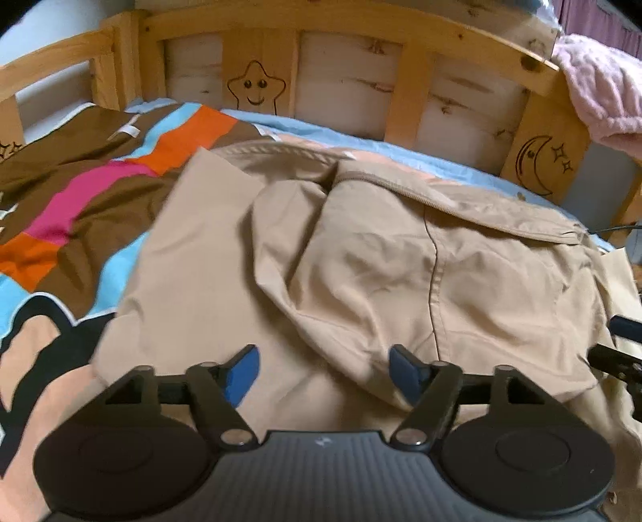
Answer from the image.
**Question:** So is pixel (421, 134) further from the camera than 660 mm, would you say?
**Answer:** no

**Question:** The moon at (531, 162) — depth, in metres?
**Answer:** The camera is 0.336 m from the moon at (531, 162).

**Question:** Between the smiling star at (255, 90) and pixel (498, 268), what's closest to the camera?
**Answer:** Going with pixel (498, 268).

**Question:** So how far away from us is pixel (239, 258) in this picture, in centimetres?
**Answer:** 20.4 cm, roughly.

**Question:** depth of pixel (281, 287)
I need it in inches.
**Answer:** That's 7.2 in.

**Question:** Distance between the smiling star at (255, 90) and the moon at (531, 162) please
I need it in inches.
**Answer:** I get 16.8 in.

